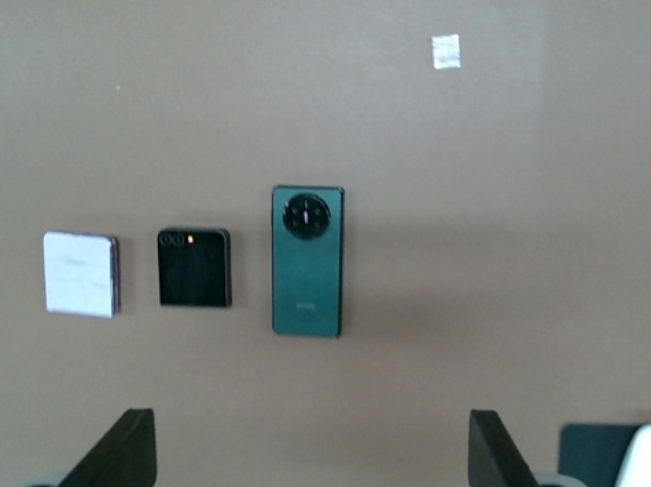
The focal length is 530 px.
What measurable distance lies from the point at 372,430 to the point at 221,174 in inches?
12.47

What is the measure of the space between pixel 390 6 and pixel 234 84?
0.167 m

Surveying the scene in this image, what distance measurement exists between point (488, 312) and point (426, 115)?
0.209 metres

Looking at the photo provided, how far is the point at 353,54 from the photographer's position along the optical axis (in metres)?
0.500

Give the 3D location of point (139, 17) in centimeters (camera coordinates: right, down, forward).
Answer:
(-18.1, -22.0, 51.2)

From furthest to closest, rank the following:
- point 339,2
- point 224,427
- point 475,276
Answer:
1. point 224,427
2. point 475,276
3. point 339,2

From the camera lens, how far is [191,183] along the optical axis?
54.5cm

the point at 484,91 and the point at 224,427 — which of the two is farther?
the point at 224,427

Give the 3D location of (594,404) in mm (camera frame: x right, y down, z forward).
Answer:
(282, 169, 552)

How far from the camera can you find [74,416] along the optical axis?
0.617m

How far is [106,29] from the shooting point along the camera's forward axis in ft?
1.700

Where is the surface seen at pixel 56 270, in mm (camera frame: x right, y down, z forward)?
(-279, 28, 563)

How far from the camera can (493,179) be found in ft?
1.682

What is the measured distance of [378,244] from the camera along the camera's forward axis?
539 mm

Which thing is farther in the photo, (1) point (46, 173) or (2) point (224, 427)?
(2) point (224, 427)

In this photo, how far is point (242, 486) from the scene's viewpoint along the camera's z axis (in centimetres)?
61.5

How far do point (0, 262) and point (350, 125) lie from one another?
15.95 inches

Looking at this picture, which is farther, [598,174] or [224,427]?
[224,427]

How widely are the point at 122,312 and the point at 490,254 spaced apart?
0.393 m

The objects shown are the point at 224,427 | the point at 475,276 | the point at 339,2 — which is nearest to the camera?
the point at 339,2

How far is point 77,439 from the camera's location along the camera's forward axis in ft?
2.046

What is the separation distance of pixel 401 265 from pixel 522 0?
27.6cm

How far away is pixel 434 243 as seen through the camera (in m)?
0.533
